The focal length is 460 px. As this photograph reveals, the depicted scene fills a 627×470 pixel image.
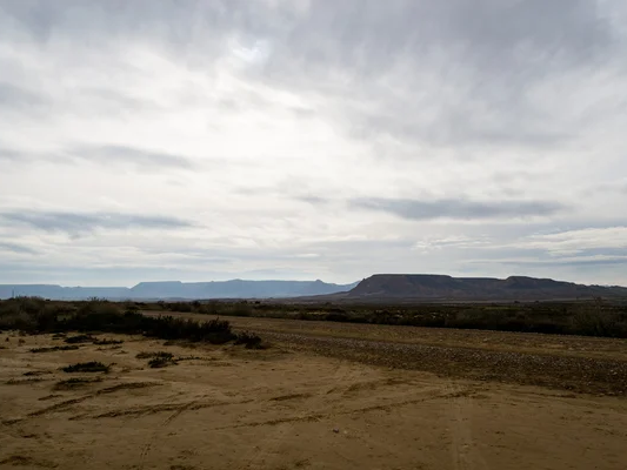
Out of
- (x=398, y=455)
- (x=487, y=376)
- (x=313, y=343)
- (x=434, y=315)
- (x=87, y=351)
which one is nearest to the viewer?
(x=398, y=455)

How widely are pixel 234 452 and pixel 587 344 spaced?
16.3m

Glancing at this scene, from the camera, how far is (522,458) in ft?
19.0

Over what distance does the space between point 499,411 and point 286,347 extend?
35.0 feet

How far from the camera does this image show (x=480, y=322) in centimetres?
3015

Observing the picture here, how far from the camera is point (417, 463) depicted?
18.5ft

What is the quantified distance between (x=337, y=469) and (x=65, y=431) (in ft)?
13.8

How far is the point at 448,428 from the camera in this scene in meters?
6.96

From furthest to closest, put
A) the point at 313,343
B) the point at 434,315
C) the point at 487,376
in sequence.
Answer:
the point at 434,315 → the point at 313,343 → the point at 487,376

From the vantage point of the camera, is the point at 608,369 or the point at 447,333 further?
the point at 447,333

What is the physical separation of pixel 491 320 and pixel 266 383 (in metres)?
23.5

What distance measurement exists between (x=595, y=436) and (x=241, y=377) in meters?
7.31

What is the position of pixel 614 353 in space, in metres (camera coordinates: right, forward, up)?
(9.66, 15.13, -3.81)

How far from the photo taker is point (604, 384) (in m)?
10.0

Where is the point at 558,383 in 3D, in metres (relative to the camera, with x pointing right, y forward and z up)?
(5.30, 10.17, -3.23)

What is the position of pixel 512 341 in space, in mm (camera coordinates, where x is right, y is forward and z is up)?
(8167, 19254, -4398)

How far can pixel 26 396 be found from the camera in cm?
897

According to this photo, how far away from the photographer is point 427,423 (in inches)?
284

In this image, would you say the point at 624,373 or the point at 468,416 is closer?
the point at 468,416

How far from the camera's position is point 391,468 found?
5.51 meters

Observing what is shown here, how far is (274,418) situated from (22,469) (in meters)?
3.54

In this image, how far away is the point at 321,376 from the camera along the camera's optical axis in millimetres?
11126

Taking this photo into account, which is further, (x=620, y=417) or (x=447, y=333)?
(x=447, y=333)
